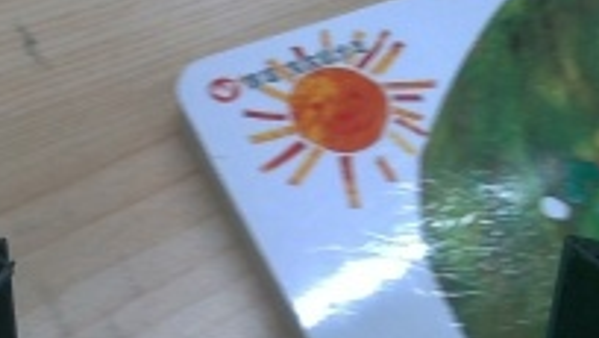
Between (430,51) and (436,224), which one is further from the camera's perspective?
(430,51)

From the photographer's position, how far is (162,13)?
0.545 ft

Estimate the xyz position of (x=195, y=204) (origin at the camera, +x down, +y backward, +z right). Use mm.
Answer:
(8, -136, -23)

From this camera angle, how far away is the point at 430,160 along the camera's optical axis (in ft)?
0.46

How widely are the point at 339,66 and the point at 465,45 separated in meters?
0.03

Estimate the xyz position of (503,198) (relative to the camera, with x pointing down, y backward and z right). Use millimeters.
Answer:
(6, -138, 41)

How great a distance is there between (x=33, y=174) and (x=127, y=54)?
41 millimetres

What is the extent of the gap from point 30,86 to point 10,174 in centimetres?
2.5

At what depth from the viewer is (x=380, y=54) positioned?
0.504ft

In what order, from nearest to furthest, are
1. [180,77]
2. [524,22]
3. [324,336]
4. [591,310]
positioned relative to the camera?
[591,310], [324,336], [180,77], [524,22]

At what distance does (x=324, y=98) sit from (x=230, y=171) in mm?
28

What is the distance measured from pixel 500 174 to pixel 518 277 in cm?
2.3

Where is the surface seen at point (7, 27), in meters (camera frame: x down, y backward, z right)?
(-0.035, -0.154, -0.073)

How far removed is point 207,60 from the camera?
14.5cm

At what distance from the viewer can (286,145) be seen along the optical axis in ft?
0.45

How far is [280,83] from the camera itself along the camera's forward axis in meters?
0.14

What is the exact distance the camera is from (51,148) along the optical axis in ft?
0.45

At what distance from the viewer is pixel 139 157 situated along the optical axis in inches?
5.52

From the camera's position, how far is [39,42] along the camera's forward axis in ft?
0.50

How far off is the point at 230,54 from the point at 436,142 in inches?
1.93

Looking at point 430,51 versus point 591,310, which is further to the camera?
point 430,51

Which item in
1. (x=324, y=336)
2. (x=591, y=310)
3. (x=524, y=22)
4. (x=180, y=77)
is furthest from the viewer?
(x=524, y=22)

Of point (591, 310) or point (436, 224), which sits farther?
point (436, 224)
